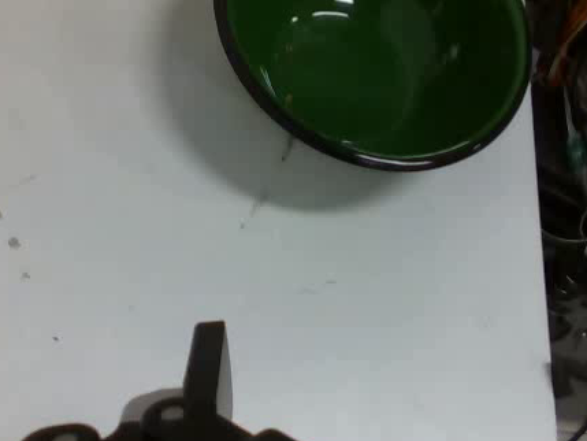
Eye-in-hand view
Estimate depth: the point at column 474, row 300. 15.9in
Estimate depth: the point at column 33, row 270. 13.6in
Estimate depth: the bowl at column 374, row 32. 17.1in
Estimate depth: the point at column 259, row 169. 15.5in
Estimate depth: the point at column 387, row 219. 16.0in
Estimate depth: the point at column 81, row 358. 13.3in
